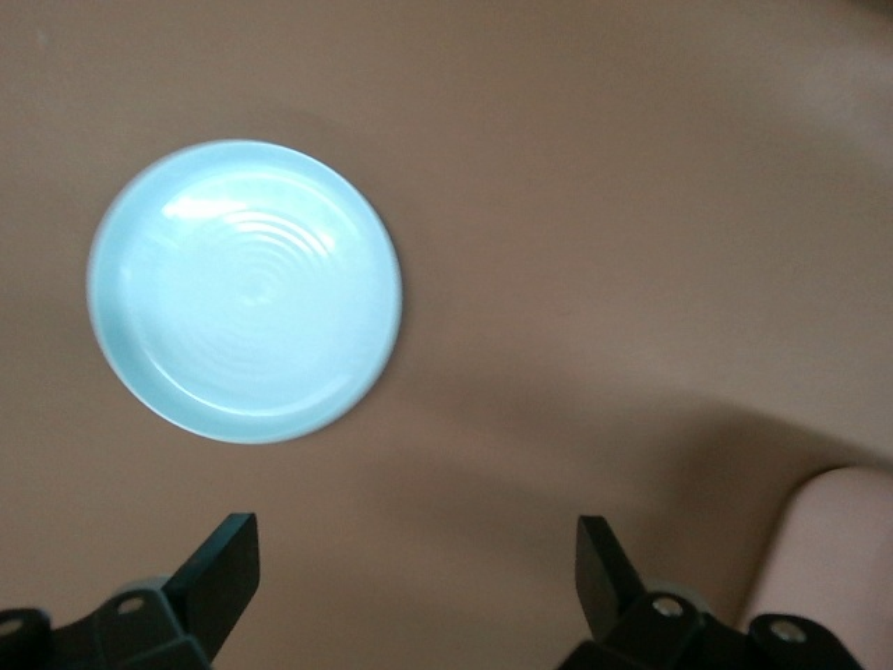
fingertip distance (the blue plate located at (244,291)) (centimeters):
23.8
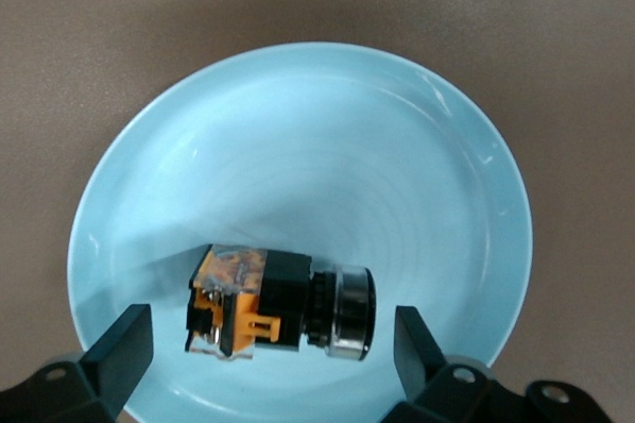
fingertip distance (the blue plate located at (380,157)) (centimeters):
8.1
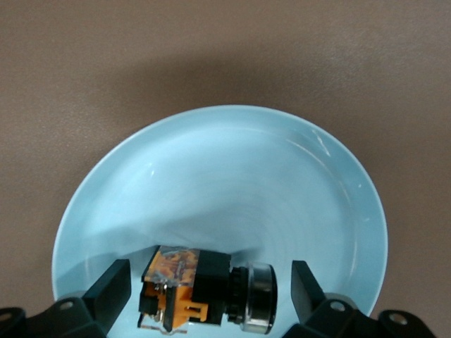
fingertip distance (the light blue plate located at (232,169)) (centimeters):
6.6
